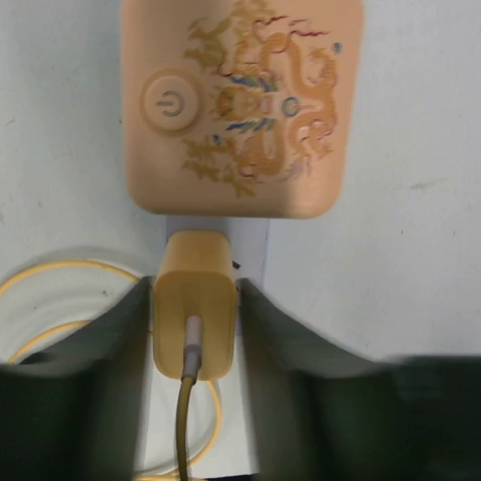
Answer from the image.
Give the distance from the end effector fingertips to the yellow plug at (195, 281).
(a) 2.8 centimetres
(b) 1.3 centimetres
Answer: a
